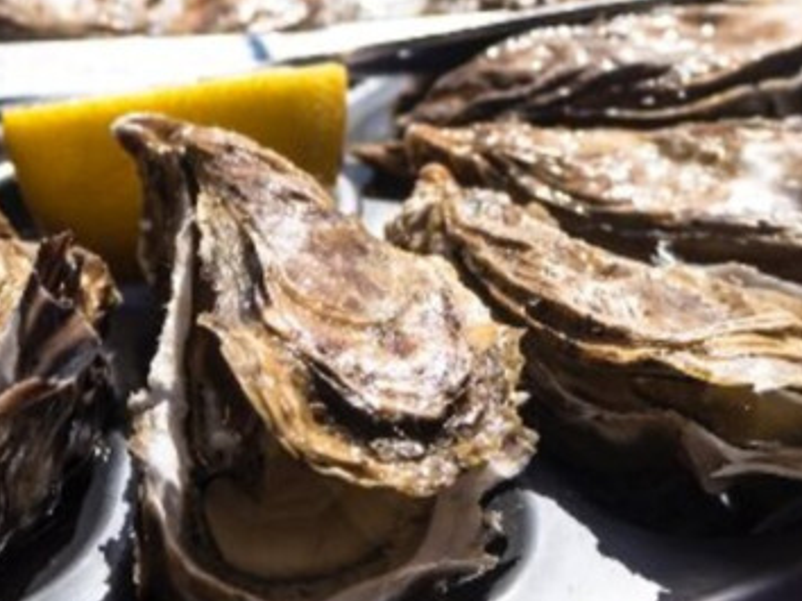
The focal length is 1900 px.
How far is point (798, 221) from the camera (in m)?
0.30
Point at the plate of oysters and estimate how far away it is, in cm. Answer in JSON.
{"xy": [202, 404], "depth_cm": 25.7}
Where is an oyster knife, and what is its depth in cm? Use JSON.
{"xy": [94, 69], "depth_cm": 34.0}
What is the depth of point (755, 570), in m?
0.26
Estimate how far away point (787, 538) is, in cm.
26.2
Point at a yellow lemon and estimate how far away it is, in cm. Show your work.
Position in the image: (107, 173)
Endpoints: (21, 184), (343, 96)
Size in pixels = √((343 − 21)² + (184 − 96)²) = 334 px
True size ≈ 5.6 cm
Depth = focal length × true size ÷ size in pixels = 1900 × 5.6 ÷ 334 = 31.9 cm
